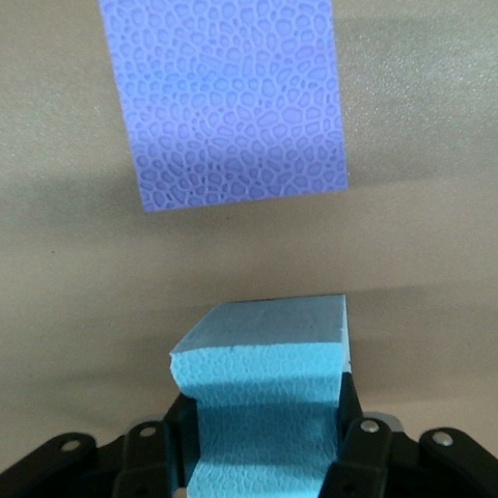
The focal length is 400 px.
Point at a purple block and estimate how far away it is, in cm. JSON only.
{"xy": [228, 99], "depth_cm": 15.0}
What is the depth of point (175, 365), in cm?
13.1
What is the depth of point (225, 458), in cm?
13.5
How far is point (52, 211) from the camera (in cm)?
17.2
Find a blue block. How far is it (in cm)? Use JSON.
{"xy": [264, 359], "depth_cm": 12.9}
